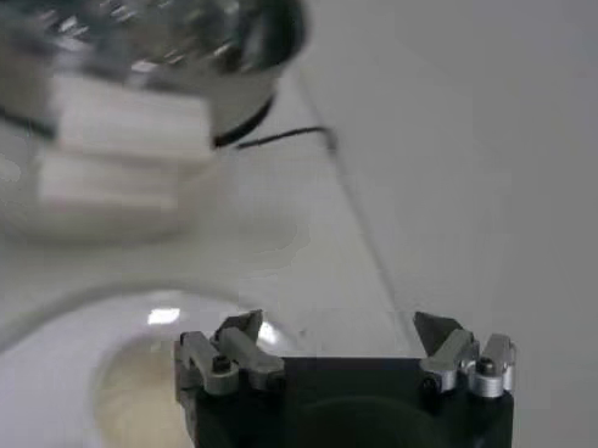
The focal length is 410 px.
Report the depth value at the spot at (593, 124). Approx. 34.3 cm.
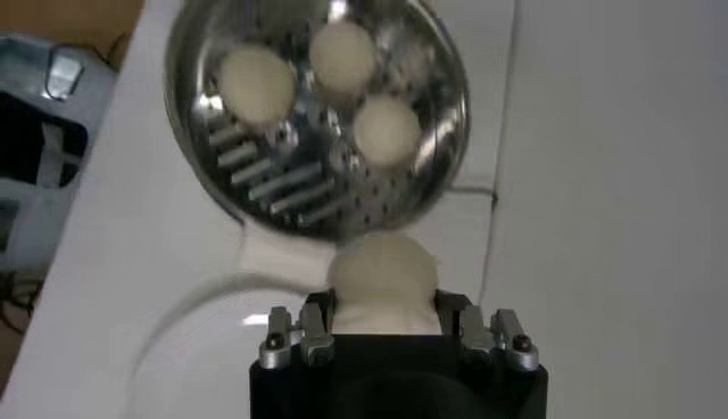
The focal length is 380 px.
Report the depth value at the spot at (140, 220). Approx. 48.5 cm.
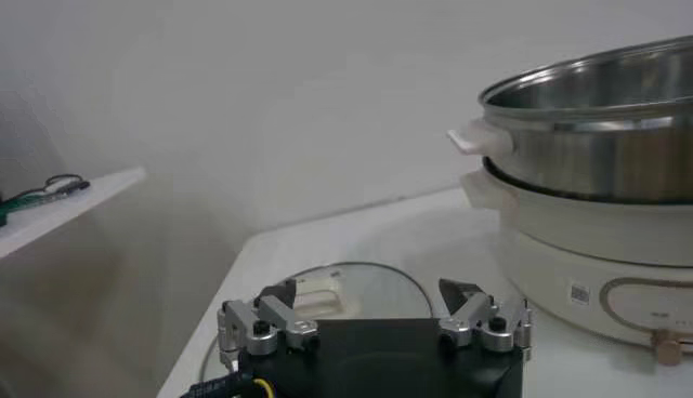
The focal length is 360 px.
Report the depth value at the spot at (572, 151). Approx. 26.6 cm.
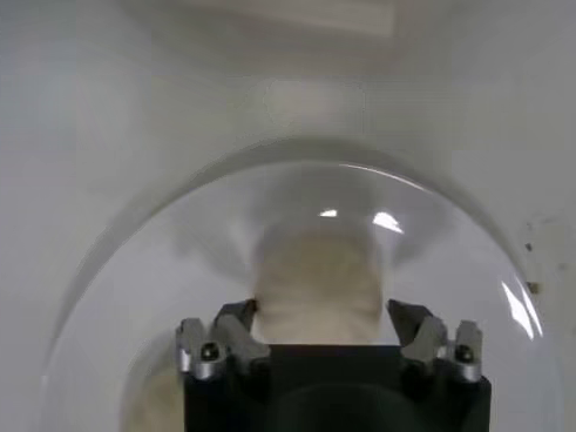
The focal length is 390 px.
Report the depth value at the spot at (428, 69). Approx. 27.8 cm.
